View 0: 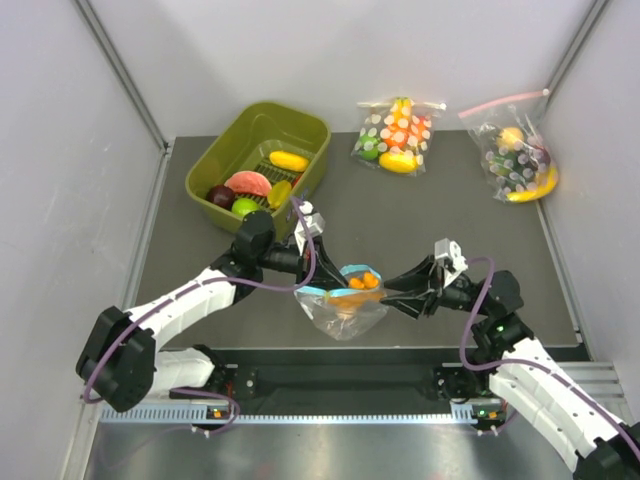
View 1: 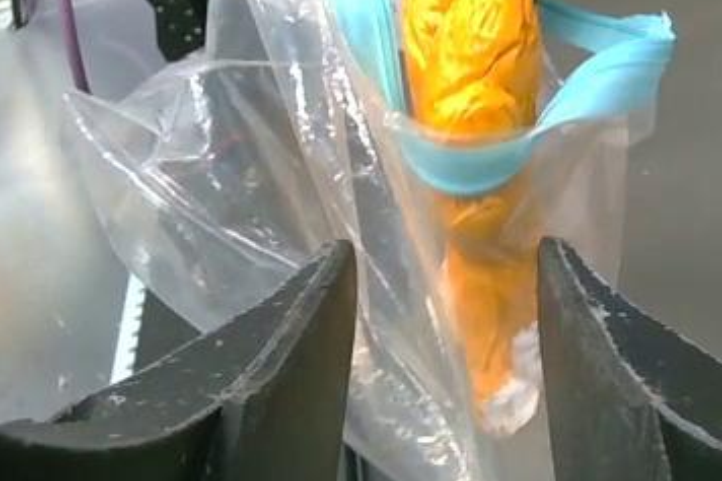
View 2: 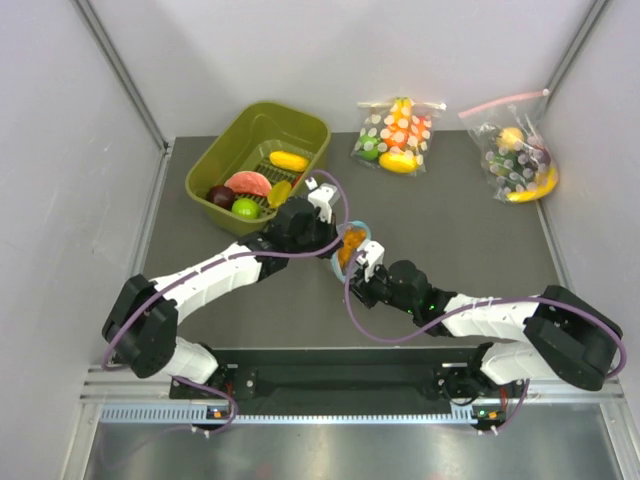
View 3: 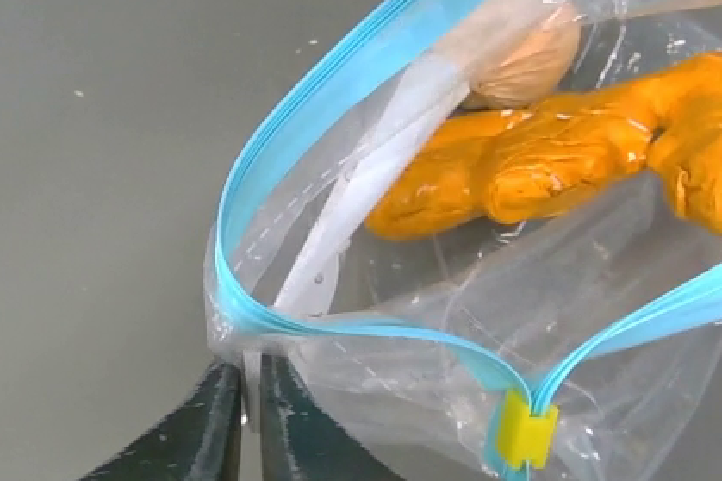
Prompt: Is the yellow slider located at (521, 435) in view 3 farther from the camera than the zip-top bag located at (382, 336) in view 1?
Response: No

